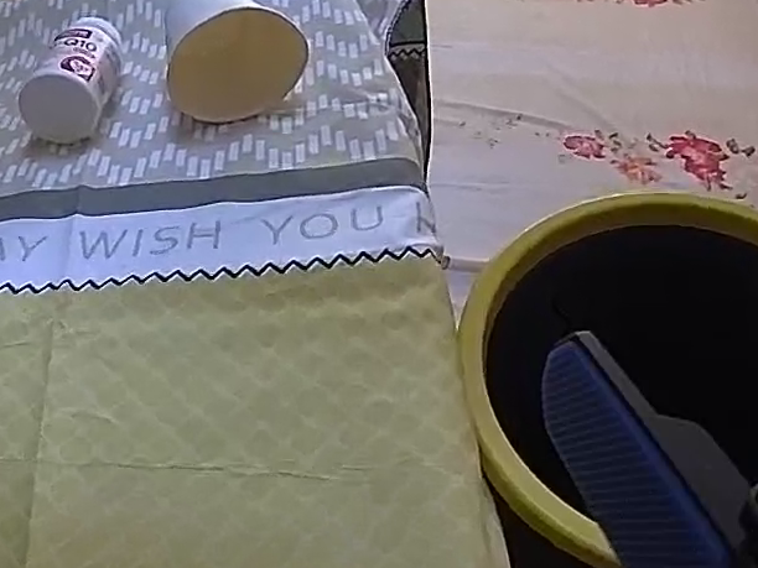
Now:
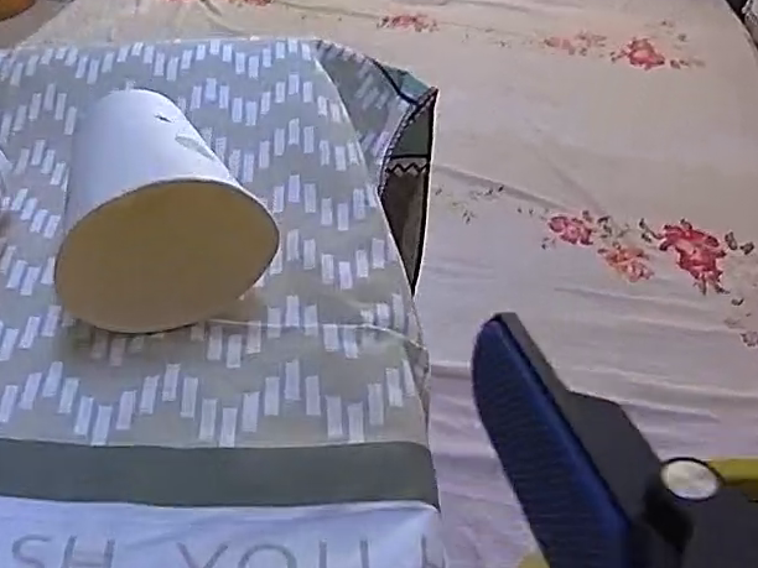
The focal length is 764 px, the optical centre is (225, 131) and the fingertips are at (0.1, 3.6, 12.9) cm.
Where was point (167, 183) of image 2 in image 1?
[235, 10]
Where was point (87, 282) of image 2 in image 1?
[187, 88]
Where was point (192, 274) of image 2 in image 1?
[255, 77]
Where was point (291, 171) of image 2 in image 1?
[316, 29]
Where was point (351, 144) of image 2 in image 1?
[356, 11]
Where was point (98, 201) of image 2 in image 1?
[192, 26]
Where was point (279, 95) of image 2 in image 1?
out of view
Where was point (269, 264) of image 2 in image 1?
[305, 70]
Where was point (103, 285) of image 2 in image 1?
[198, 89]
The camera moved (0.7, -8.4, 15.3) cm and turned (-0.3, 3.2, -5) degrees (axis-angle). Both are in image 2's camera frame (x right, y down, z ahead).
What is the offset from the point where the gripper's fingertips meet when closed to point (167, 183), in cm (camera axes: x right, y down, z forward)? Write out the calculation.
Same point in image 1: (235, 10)
Lens distortion: small
With the camera's turn undone = (235, 10) rotated by (0.3, -3.2, 5) degrees = (203, 5)
Shift in y = 5 - 183 = -178 px
Pixels from centre = 5 - 131 = -126 px
Depth = (focal length * move down - pixels from centre * move ahead) / shift = (764 * (-8.4) - (-126) * 15.3) / (-178) = (-6417.6 - (-1927.8)) / (-178) = -4489.8 / (-178) = 25.2 cm
Right of the camera = (x - centre x) * depth / focal length = (167 - 225) * 25.2 / 764 = -1.9 cm
Down from the camera = (y - centre y) * depth / focal length = (183 - 131) * 25.2 / 764 = 1.7 cm
Offset = (right, down, depth) - fingertips = (-1.9, 1.7, 25.2) - (0.1, 3.6, 12.9) = (-2.0, -1.9, 12.3) cm
Would closing now pinch that exact spot? no
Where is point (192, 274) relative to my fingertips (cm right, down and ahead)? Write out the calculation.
Same point in image 1: (255, 77)
Lens distortion: small
With the camera's turn undone = (255, 77) rotated by (0.3, -3.2, 5) degrees = (217, 74)
Shift in y = 74 - 274 = -200 px
Pixels from centre = 74 - 131 = -57 px
Depth = (focal length * move down - pixels from centre * move ahead) / shift = (764 * (-8.4) - (-57) * 15.3) / (-200) = (-6417.6 - (-872.1)) / (-200) = -5545.5 / (-200) = 27.7 cm
Right of the camera = (x - centre x) * depth / focal length = (192 - 225) * 27.7 / 764 = -1.2 cm
Down from the camera = (y - centre y) * depth / focal length = (274 - 131) * 27.7 / 764 = 5.2 cm
Offset = (right, down, depth) - fingertips = (-1.2, 5.2, 27.7) - (0.1, 3.6, 12.9) = (-1.3, 1.6, 14.8) cm
Would closing now pinch that exact spot? no
